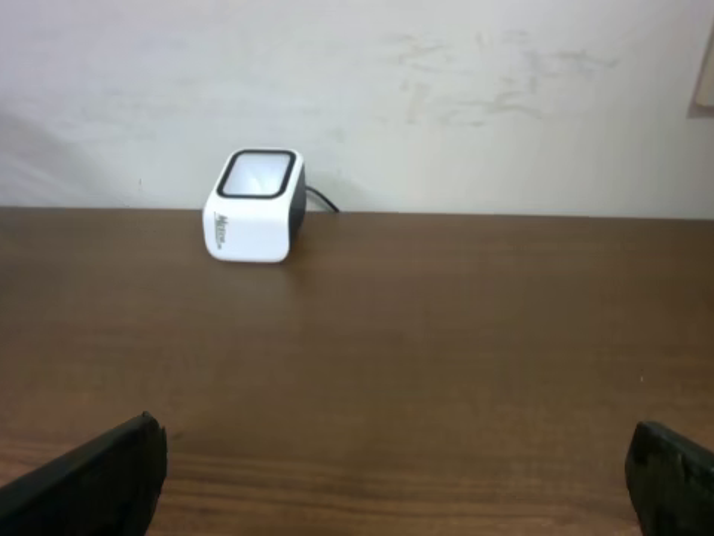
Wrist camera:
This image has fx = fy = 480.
1. Which of the point at (470, 122) and the point at (57, 334) is the camera farther from?
point at (470, 122)
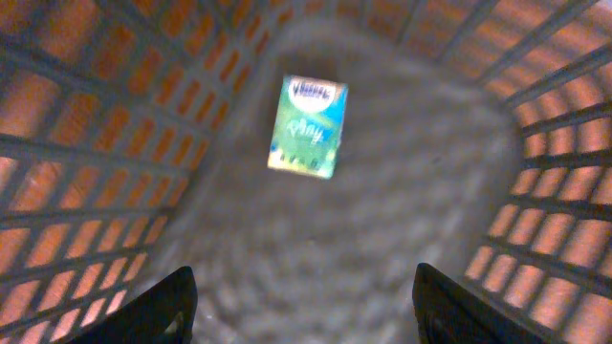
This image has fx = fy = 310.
2. Which of the point at (454, 59) and the point at (268, 254) is the camera farther from?
point at (268, 254)
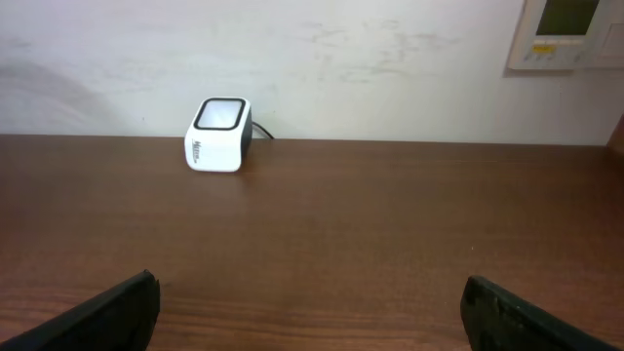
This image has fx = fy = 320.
3. Which of the point at (15, 239) and the point at (449, 19) is the camera farther from?
point at (449, 19)
